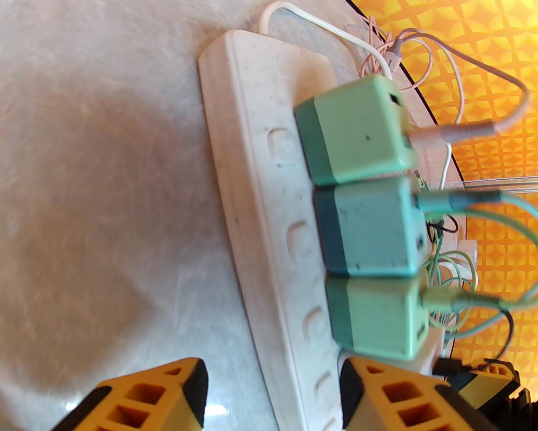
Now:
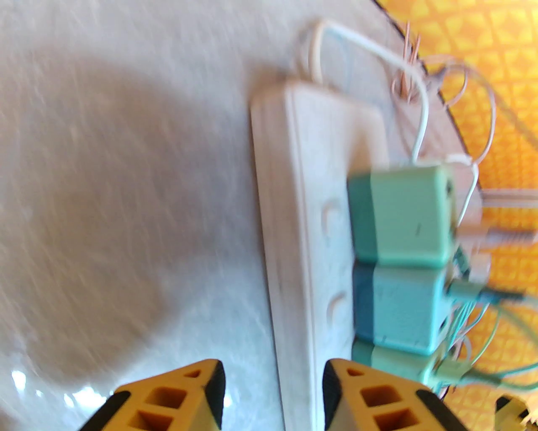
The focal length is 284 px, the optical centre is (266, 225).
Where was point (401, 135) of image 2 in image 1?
hidden
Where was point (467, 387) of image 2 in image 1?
hidden
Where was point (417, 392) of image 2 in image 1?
on the gripper
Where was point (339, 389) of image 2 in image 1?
on the gripper
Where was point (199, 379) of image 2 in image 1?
on the gripper
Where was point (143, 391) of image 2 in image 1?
on the gripper
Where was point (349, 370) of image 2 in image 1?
on the gripper
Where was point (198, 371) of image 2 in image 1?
on the gripper
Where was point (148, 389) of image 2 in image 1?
on the gripper
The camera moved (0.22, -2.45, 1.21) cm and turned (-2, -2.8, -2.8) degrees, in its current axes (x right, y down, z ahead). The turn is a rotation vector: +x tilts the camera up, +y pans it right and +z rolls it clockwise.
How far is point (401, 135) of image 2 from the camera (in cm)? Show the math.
Same point in image 1: hidden, so can't triangulate
Depth: about 23.3 cm
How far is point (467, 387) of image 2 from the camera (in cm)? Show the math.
Same point in image 1: hidden, so can't triangulate
Depth: about 51.9 cm
